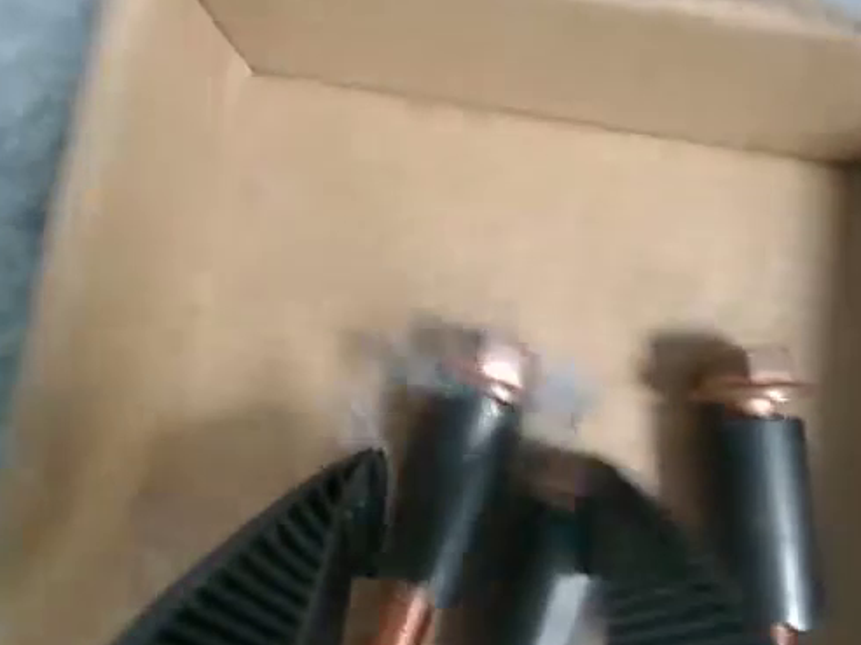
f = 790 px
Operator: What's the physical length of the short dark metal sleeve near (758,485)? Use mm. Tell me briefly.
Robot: Around 33 mm long.
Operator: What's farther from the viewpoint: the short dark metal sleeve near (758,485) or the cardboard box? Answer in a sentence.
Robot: It's the cardboard box.
